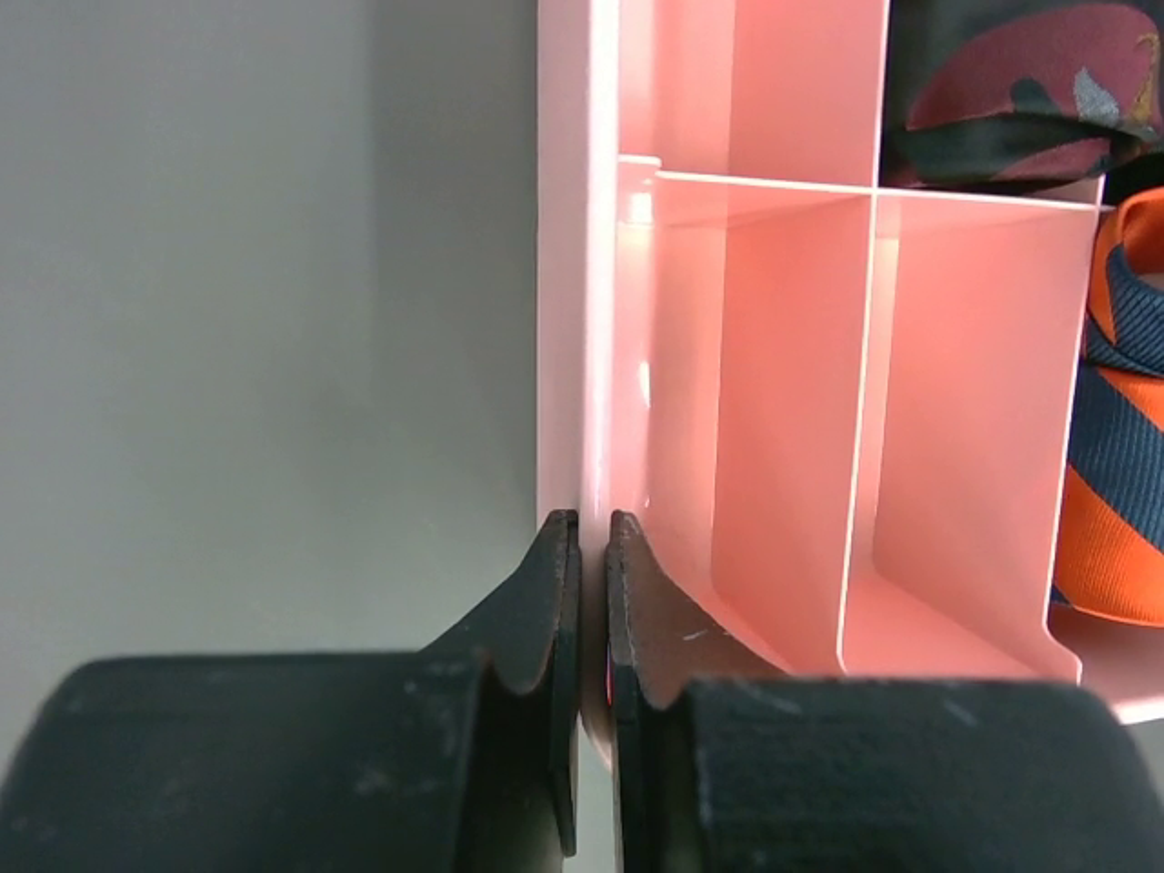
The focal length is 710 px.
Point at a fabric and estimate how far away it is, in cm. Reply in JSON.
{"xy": [1110, 564], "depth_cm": 17.3}
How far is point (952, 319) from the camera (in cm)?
19.2
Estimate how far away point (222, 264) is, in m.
0.171
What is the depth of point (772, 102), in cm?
17.5
